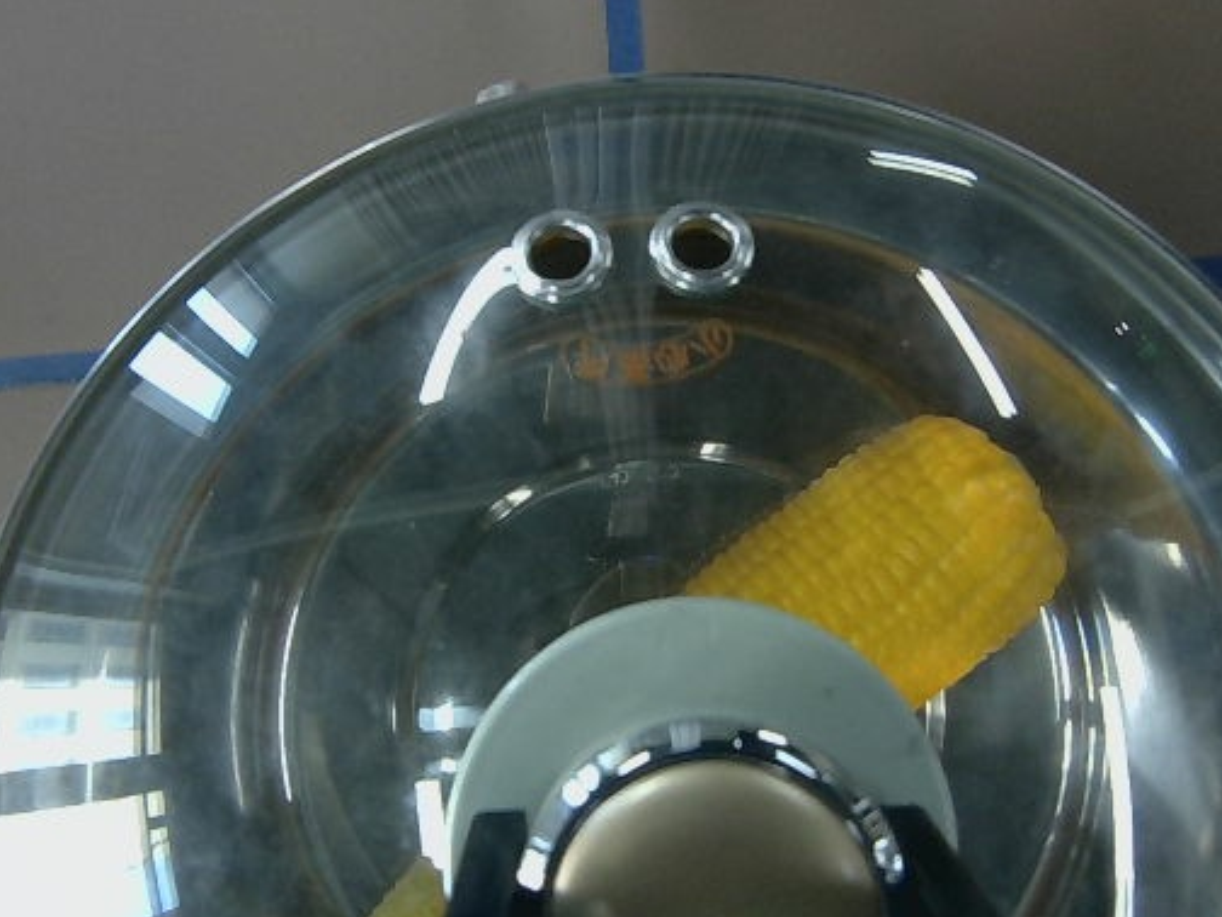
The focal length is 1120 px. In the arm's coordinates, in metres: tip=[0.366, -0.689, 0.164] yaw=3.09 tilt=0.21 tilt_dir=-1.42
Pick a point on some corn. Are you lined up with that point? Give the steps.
Corn: at (917, 551)
Going straight down, the gripper lands at: (699, 870)
Gap right in the picture ≈ 0.047 m
Gap up in the picture ≈ 0.045 m
Picture right, in the arm's axes = (cos(yaw), sin(yaw)) = (cos(3.09), sin(3.09)) = (-0.999, 0.052)
Picture up, in the arm's axes = (-sin(yaw), cos(yaw)) = (-0.052, -0.999)
Move = gap right × picture right + gap up × picture up = 0.047 × (-0.999, 0.052) + 0.045 × (-0.052, -0.999) = (-0.049, -0.043) m
Target = tip + move = (0.366, -0.689) + (-0.049, -0.043) = (0.317, -0.732) m
Distance to move = √((-0.049)² + (-0.043)²) = 0.065 m
Lined up (within 0.02 m)? 0.065 ≥ 0.02, so no
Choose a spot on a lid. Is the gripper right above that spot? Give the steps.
Lid: at (272, 462)
Going straight down, the gripper lands at: (699, 870)
Gap right in the picture ≈ -0.083 m
Gap up in the picture ≈ 0.067 m
Picture right, in the arm's axes = (cos(yaw), sin(yaw)) = (cos(3.09), sin(3.09)) = (-0.999, 0.052)
Picture up, in the arm's axes = (-sin(yaw), cos(yaw)) = (-0.052, -0.999)
Move = gap right × picture right + gap up × picture up = -0.083 × (-0.999, 0.052) + 0.067 × (-0.052, -0.999) = (0.079, -0.071) m
Target = tip + move = (0.366, -0.689) + (0.079, -0.071) = (0.445, -0.760) m
Distance to move = √(0.079² + (-0.071)²) = 0.106 m
Lined up (within 0.02 m)? 0.106 ≥ 0.02, so no
